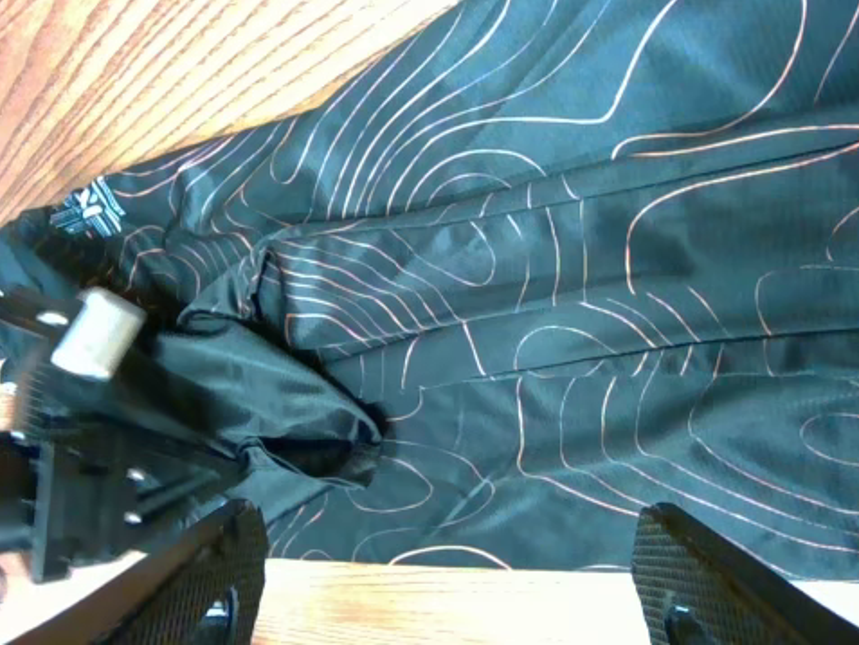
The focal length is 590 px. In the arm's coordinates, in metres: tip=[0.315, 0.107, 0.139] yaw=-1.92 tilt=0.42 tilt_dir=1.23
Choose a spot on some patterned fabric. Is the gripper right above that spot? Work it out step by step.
Patterned fabric: at (627, 238)
Going straight down, the gripper lands at: (606, 269)
Offset right in the image: about 0.006 m
Offset up in the image: about 0.013 m
Image right, in the arm's axes = (cos(yaw), sin(yaw)) = (cos(-1.92), sin(-1.92)) = (-0.342, -0.940)
Image up, in the arm's axes = (-sin(yaw), cos(yaw)) = (0.940, -0.342)
Move = offset right * image right + offset up * image up = 0.006 * (-0.342, -0.940) + 0.013 * (0.940, -0.342) = (0.010, -0.010) m
Goal = tip + move = (0.315, 0.107) + (0.010, -0.010) = (0.325, 0.097) m
Length of the move = sqrt(0.010^2 + (-0.010)^2) = 0.014 m
Lined up (within 0.02 m)? 0.014 < 0.02, so yes
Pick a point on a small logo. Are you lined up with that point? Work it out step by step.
Small logo: at (90, 213)
Going straight down, the gripper lands at: (606, 269)
Offset right in the image: about -0.282 m
Offset up in the image: about -0.011 m (measured in the arm's xy plane; from this camera angle, the point appears above the landing spot)
Image right, in the arm's axes = (cos(yaw), sin(yaw)) = (cos(-1.92), sin(-1.92)) = (-0.342, -0.940)
Image up, in the arm's axes = (-sin(yaw), cos(yaw)) = (0.940, -0.342)
Move = offset right * image right + offset up * image up = -0.282 * (-0.342, -0.940) + (-0.011) * (0.940, -0.342) = (0.086, 0.269) m
Goal = tip + move = (0.315, 0.107) + (0.086, 0.269) = (0.401, 0.376) m
Length of the move = sqrt(0.086^2 + 0.269^2) = 0.282 m
Lined up (within 0.02 m)? 0.282 >= 0.02, so no
